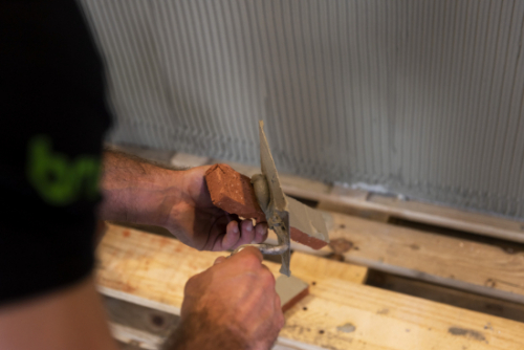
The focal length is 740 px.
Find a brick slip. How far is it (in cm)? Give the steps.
Pixel: (244, 199)
Endpoints: (205, 173), (319, 248)
Size in the image = sqrt((319 - 205)^2 + (248 - 173)^2) = 136 px
True size ≈ 18.0 cm
Depth = focal length * true size / size in the image = 740 * 18.0 / 136 = 97.9 cm
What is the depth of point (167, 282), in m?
1.24
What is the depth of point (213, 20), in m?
1.28
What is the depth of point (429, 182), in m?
1.32
